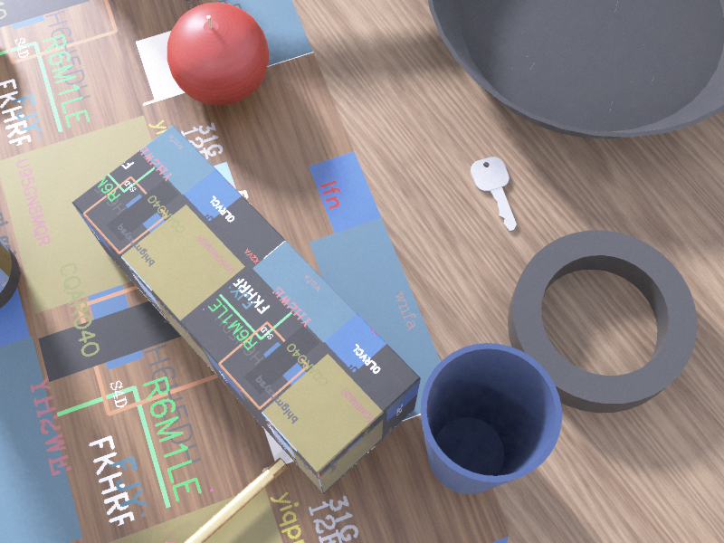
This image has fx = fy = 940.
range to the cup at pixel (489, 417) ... 0.551 metres
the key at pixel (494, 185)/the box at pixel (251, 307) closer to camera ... the box
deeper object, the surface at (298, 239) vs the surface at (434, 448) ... the surface at (298, 239)
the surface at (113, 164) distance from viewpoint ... 0.629 metres
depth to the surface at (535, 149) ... 0.632 metres
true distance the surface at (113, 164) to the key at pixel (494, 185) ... 0.254 metres
